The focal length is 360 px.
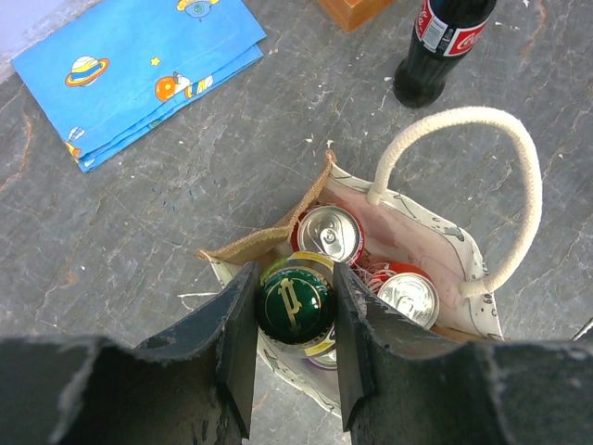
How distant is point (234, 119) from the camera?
1.476 feet

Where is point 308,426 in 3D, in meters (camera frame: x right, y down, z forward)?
(0.006, 0.224, 0.393)

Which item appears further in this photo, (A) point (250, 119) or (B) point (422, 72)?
(A) point (250, 119)

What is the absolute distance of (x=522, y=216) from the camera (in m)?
0.420

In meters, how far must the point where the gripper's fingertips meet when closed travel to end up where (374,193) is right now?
0.147

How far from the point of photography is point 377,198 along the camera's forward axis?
0.943ft

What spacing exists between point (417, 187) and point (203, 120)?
0.275 m

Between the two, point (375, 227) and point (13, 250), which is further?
point (13, 250)

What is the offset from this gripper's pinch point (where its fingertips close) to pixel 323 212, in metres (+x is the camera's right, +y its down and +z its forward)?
(0.021, -0.027, 0.163)

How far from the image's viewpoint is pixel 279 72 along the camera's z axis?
45.7 centimetres

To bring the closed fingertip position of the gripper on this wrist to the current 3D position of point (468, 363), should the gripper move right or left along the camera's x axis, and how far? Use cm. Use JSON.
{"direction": "right", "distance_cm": 1.8}

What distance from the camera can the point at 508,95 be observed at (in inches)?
17.44

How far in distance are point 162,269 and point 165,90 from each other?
22.0cm

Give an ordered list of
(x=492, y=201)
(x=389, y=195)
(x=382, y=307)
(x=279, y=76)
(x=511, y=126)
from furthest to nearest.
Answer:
(x=279, y=76) > (x=492, y=201) > (x=389, y=195) > (x=511, y=126) > (x=382, y=307)

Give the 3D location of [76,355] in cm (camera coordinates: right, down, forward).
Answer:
(-2.1, 1.3, 3.4)

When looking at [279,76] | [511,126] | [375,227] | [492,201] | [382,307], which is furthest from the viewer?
[279,76]

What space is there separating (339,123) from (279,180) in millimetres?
102

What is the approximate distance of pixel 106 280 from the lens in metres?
0.425

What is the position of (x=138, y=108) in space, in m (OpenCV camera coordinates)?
(-0.203, -0.141, 0.446)

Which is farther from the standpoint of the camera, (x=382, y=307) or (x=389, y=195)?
(x=389, y=195)

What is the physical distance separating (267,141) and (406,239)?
8.20 inches

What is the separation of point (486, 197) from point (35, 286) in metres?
0.547

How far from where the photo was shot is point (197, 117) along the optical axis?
45.2 centimetres

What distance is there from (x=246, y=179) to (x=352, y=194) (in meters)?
0.177

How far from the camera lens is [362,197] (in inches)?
11.78

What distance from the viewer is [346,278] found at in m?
0.124

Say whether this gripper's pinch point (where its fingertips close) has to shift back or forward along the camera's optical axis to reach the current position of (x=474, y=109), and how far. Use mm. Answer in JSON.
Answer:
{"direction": "forward", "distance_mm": 53}
